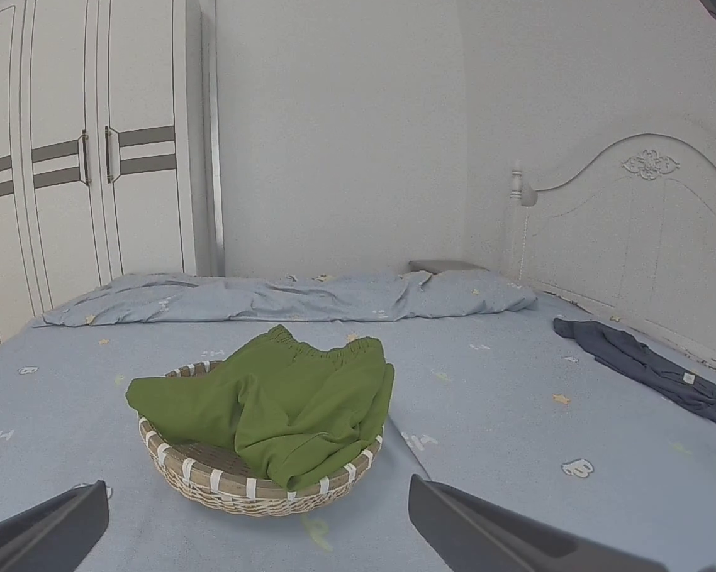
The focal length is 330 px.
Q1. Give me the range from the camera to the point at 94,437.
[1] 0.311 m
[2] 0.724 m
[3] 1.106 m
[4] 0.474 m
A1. 1

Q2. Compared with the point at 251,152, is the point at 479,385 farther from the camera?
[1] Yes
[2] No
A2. 2

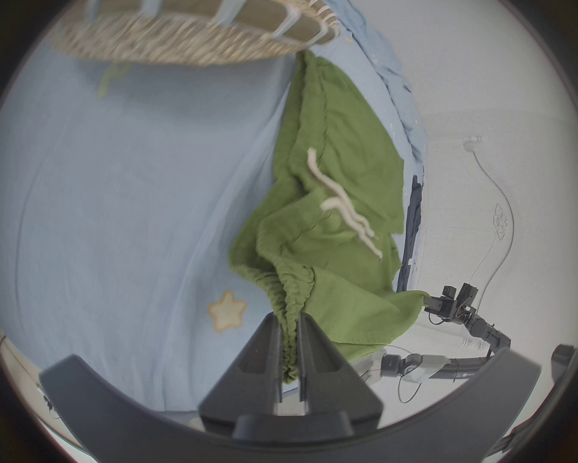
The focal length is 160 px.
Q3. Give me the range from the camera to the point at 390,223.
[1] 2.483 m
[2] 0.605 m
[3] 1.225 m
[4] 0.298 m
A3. 4

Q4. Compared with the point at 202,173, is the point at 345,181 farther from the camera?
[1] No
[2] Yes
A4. 2

